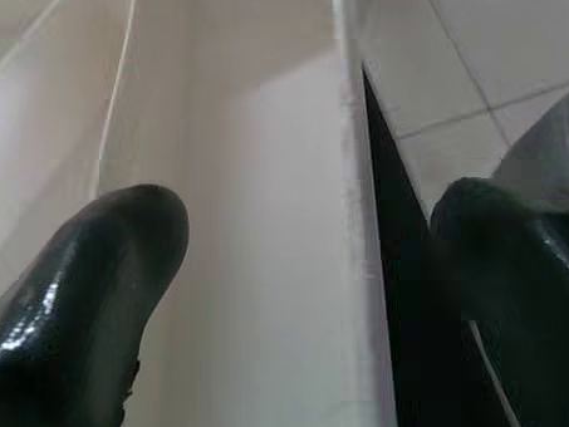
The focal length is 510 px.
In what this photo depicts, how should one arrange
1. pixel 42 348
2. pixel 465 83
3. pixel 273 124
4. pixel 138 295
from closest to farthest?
pixel 42 348 < pixel 138 295 < pixel 273 124 < pixel 465 83

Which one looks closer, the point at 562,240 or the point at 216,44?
the point at 562,240

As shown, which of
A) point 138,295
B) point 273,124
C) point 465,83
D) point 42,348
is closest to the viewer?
point 42,348

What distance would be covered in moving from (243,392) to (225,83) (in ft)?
0.37

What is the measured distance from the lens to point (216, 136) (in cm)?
18.3

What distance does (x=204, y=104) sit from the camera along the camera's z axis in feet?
0.62

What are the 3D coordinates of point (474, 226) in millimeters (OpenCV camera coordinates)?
(32, 2, 88)

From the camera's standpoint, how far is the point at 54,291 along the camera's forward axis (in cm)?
6.2

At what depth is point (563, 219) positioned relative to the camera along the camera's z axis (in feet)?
0.24

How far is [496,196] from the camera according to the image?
8.6cm

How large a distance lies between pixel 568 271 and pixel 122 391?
64 millimetres

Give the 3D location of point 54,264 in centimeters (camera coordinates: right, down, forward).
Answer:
(-3.0, 0.7, 6.5)

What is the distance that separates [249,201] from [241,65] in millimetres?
60

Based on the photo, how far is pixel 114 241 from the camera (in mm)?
73

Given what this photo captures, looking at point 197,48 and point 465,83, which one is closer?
point 197,48

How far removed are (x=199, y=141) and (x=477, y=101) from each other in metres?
0.89

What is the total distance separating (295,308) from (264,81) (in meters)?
0.09

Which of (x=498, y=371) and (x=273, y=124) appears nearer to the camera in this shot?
(x=498, y=371)

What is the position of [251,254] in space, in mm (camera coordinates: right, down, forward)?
(-10, 12, 158)

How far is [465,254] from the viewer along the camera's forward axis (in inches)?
3.56

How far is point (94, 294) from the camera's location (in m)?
0.06

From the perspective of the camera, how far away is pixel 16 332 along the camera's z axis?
0.189ft
